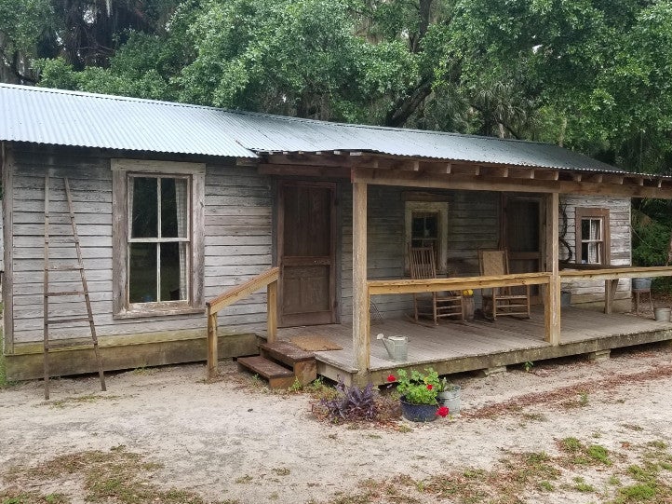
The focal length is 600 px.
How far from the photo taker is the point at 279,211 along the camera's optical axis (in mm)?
7943

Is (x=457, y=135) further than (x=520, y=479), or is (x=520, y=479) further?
(x=457, y=135)

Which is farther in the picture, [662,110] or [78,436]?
[662,110]

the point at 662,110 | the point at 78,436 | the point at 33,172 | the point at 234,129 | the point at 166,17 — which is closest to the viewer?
the point at 78,436

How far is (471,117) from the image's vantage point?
15.9 m

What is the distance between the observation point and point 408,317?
923 centimetres

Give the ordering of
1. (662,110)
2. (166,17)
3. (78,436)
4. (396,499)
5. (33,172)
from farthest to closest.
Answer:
(166,17), (662,110), (33,172), (78,436), (396,499)

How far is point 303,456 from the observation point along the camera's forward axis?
14.8 ft

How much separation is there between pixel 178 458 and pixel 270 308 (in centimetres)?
295

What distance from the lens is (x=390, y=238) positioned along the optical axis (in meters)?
9.04

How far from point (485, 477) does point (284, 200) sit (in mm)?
4894

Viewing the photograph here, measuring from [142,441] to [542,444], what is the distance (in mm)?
3198

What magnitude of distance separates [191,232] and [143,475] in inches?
146

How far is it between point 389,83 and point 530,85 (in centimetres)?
295

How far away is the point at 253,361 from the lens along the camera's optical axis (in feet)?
22.9

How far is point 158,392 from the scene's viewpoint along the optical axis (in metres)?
6.31

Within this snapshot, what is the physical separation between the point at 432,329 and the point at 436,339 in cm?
73

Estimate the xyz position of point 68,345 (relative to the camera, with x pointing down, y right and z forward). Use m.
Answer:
(1.04, -2.98, 6.73)

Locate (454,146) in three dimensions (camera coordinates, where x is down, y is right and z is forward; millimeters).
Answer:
(-1723, 1945, 9806)

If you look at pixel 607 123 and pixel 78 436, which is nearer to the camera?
pixel 78 436

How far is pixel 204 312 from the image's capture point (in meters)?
7.45

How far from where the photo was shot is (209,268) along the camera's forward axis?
7.46m

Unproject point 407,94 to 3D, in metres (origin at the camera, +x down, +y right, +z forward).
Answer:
(-3.91, 1.77, 14.89)
